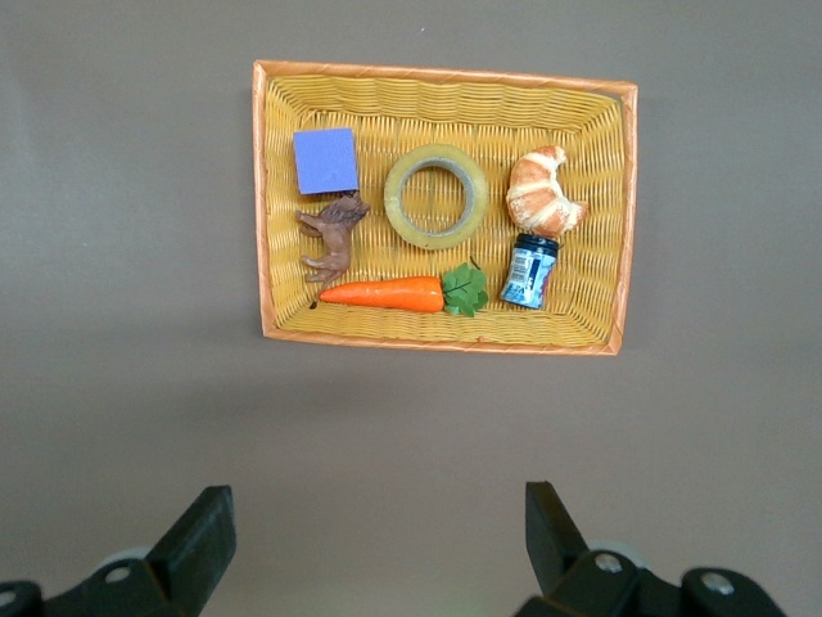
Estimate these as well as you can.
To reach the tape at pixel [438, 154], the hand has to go right.
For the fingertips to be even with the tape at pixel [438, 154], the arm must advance 15.3 in.
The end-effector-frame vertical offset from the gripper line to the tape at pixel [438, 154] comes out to 7.2 in up.
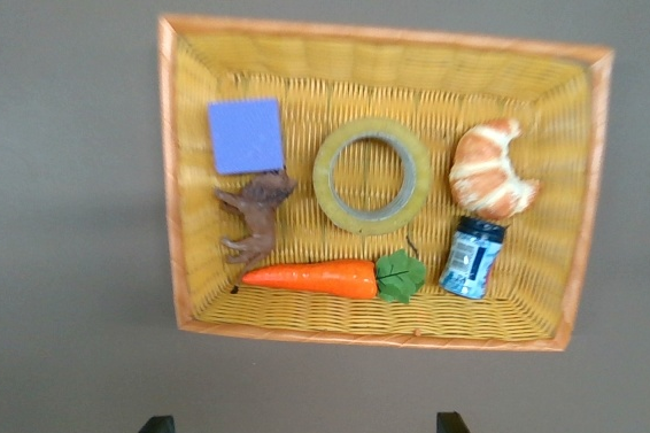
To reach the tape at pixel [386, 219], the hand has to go right.
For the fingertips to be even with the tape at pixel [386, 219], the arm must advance 10.7 in.
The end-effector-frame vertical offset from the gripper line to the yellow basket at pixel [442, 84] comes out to 7.7 in up.
